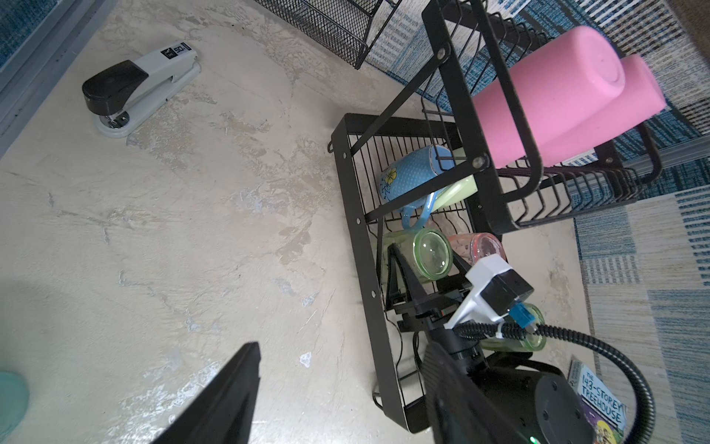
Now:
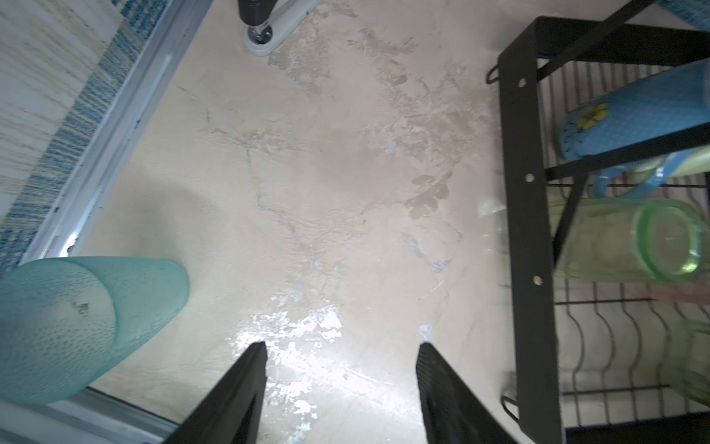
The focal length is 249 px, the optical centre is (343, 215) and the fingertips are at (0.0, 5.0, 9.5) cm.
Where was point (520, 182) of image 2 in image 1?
[354, 224]
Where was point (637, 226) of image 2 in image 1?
[414, 247]
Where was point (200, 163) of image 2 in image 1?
[42, 250]
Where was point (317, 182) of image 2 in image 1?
[189, 248]
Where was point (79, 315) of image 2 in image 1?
out of view
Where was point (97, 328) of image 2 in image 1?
out of view
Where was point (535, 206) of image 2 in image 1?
[364, 240]
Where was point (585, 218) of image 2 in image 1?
[389, 246]
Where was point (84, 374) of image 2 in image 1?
out of view
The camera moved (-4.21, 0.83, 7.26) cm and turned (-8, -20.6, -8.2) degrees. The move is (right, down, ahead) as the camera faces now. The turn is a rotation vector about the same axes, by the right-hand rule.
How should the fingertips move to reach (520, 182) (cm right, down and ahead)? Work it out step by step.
Same point in image 1: (354, 224)
Lens distortion: small
With the camera's turn undone = (354, 224) rotated by (8, 20.6, 8.2) degrees = (451, 197)
Disparity in x = 451 - 520 = -69 px
Pixels from centre = 451 - 343 = 108 px
Depth = (focal length * move right - pixels from centre * move ahead) / disparity = (249 * (-4.21) - 108 * 7.26) / (-69) = (-1048.29 - 784.08) / (-69) = -1832.37 / (-69) = 26.6 cm
Right of the camera: about 19.1 cm
Down from the camera: about -3.4 cm
Offset = (right, down, depth) - fingertips = (19.1, -3.4, 26.6) - (0.0, 5.0, 9.5) = (19.1, -8.4, 17.1) cm
Is that point where the fingertips would close? no
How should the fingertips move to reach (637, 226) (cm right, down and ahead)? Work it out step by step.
Same point in image 1: (414, 247)
Lens distortion: small
With the camera's turn undone = (414, 247) rotated by (8, 20.6, 8.2) degrees = (521, 233)
Disparity in x = 521 - 637 = -116 px
Pixels from centre = 521 - 343 = 178 px
Depth = (focal length * move right - pixels from centre * move ahead) / disparity = (249 * (-4.21) - 178 * 7.26) / (-116) = (-1048.29 - 1292.28) / (-116) = -2340.57 / (-116) = 20.2 cm
Right of the camera: about 24.0 cm
Down from the camera: about 0.8 cm
Offset = (right, down, depth) - fingertips = (24.0, 0.8, 20.2) - (0.0, 5.0, 9.5) = (24.0, -4.2, 10.7) cm
Is that point where the fingertips would close? no
